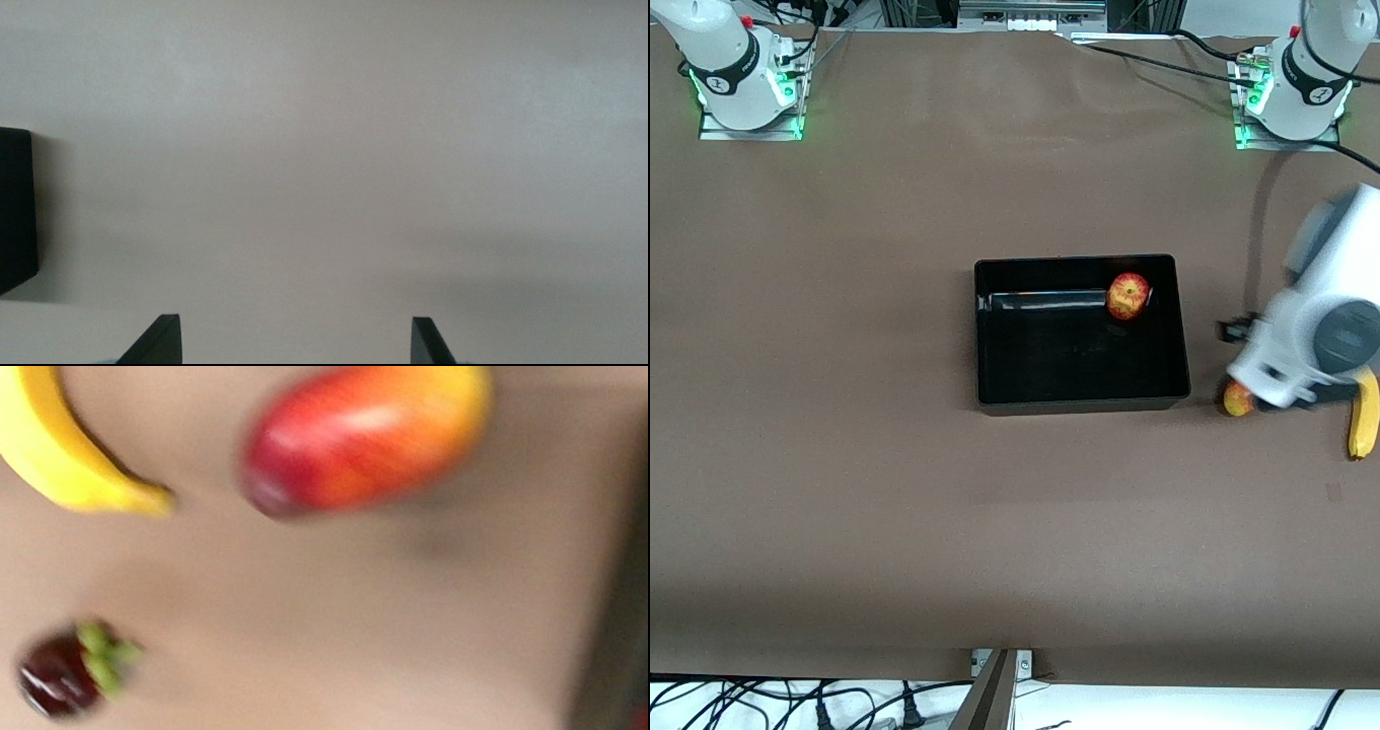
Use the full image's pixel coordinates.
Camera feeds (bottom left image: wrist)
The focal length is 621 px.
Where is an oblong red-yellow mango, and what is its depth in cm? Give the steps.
Pixel: (366, 422)
Endpoints: (340, 367), (396, 495)
Span in pixels = sqrt((396 - 340)^2 + (495 - 367)^2) = 140 px
Actual span: about 6.1 cm
Distance from the camera = focal length * actual span / span in pixels = 621 * 6.1 / 140 = 27.1 cm
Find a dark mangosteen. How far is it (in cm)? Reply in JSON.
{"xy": [73, 664], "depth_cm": 39.4}
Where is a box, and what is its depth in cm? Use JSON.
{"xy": [629, 636], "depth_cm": 26.7}
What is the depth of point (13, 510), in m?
0.390
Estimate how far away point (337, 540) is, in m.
0.351
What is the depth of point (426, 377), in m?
0.251
